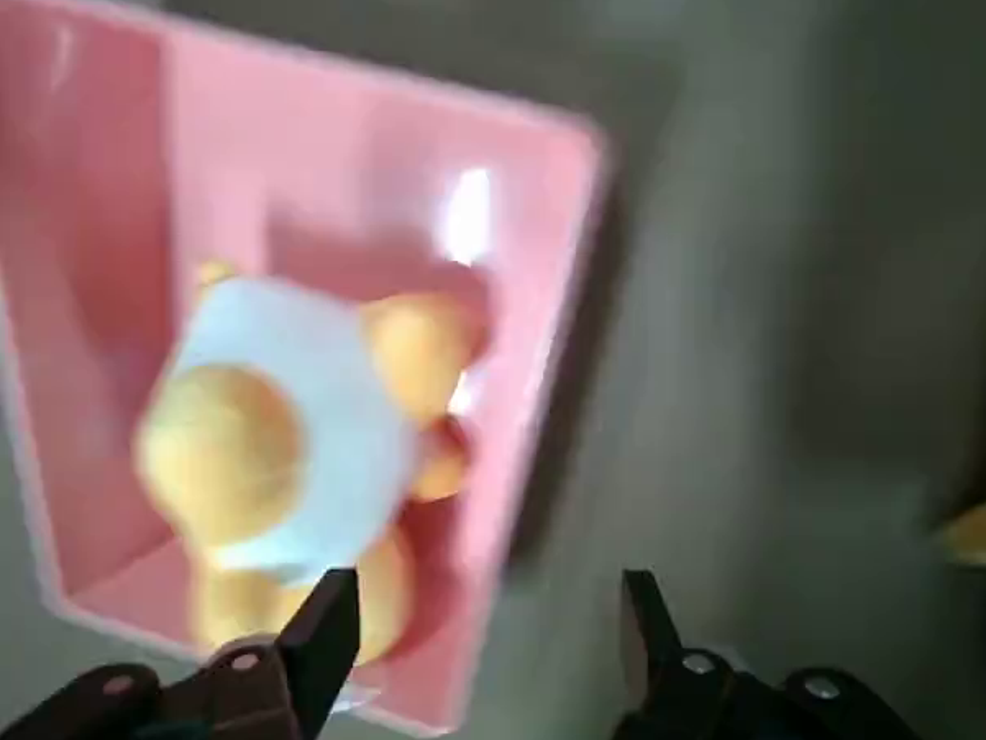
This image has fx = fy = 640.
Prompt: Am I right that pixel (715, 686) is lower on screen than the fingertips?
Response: Yes

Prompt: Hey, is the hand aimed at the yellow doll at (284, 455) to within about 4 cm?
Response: No

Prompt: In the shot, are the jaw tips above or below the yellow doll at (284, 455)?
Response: Below

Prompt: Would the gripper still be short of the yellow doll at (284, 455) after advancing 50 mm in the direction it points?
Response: Yes

